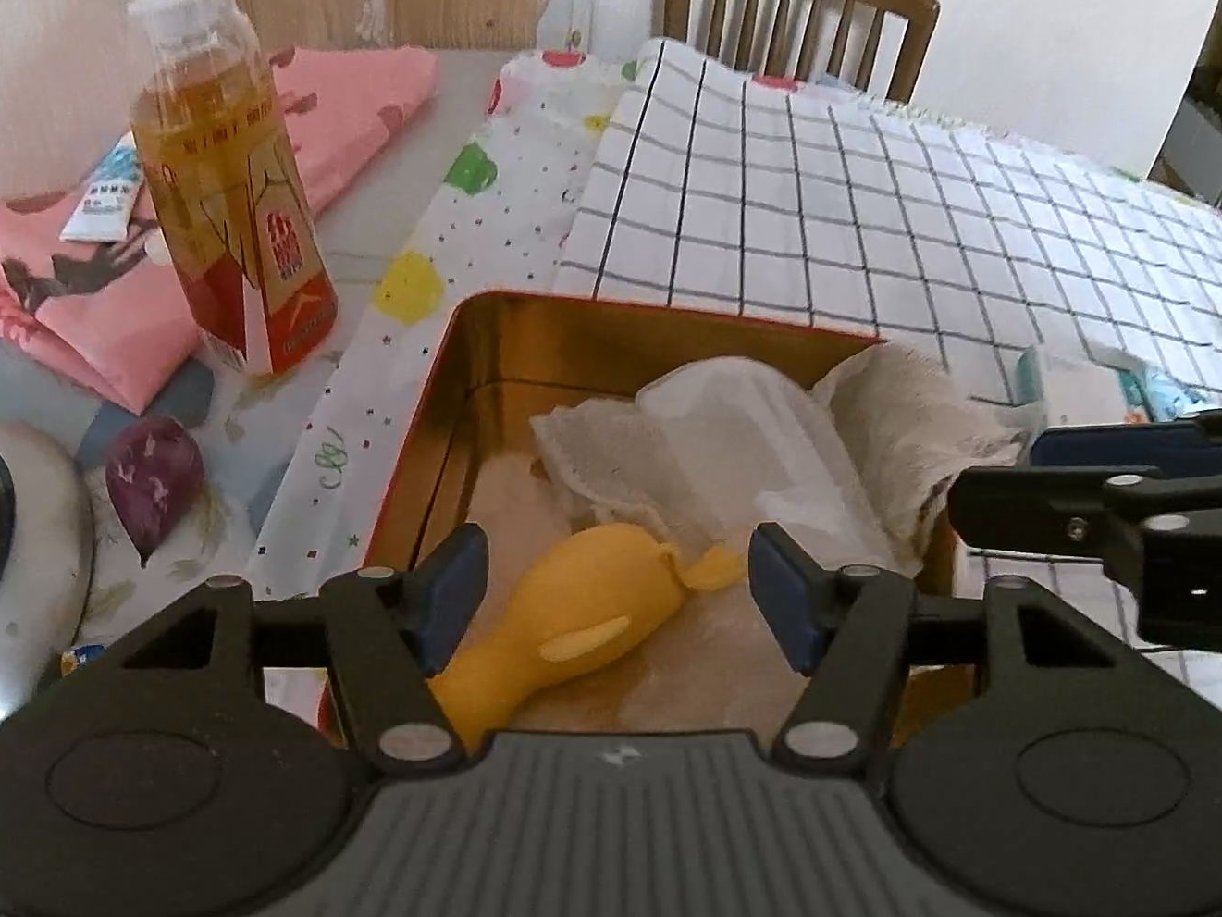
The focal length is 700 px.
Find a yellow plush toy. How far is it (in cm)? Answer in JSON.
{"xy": [603, 588], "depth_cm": 20.7}
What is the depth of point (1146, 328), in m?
0.391
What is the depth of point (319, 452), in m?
0.282
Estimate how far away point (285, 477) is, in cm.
27.1
